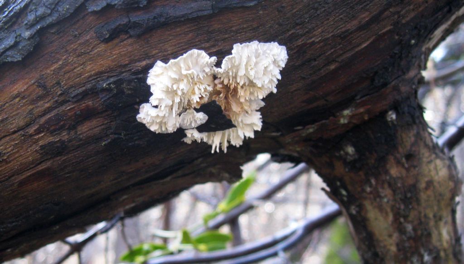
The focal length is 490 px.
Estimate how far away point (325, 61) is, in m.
0.21
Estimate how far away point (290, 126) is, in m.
0.23
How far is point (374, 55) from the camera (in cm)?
21.1
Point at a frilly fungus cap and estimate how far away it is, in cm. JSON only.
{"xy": [204, 88], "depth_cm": 19.7}
